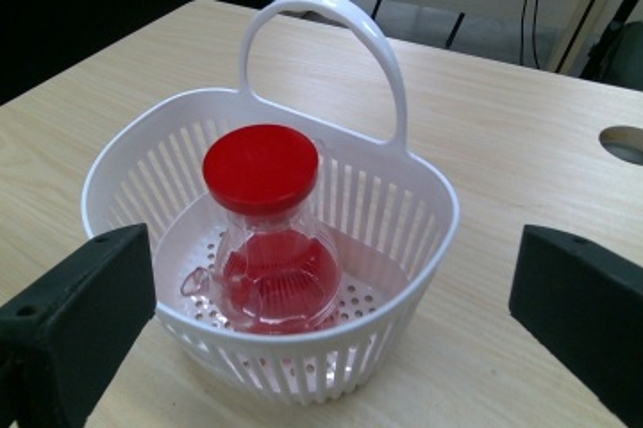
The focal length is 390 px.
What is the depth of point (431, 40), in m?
1.731
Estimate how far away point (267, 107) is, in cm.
20.2
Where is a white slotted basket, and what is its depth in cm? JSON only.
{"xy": [417, 259], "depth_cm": 19.0}
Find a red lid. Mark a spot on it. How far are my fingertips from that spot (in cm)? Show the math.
Where the fingertips would meet: pixel (326, 236), depth ≈ 11.2 cm
Red lid: pixel (261, 166), depth ≈ 14.2 cm
Forward = object depth − fingertip depth = 14.2 − 11.2 = 3.0 cm
Right of the fingertips ≈ -2.1 cm
Down from the fingertips ≈ -2.4 cm
Straight-line distance = √(forward² + right² + down²) = √(3.0² + (-2.1)² + (-2.4)²) = 4.4 cm
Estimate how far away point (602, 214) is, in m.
0.265
